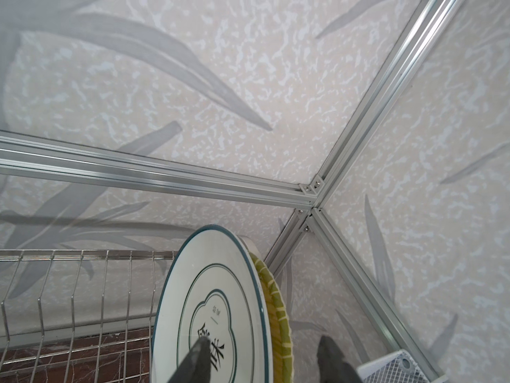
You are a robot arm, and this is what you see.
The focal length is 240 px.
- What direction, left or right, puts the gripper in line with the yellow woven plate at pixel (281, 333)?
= right
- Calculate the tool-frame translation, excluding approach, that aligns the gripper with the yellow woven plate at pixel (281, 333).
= Right by 1.2 cm / down by 6.1 cm
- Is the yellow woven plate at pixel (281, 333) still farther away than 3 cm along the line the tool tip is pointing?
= Yep
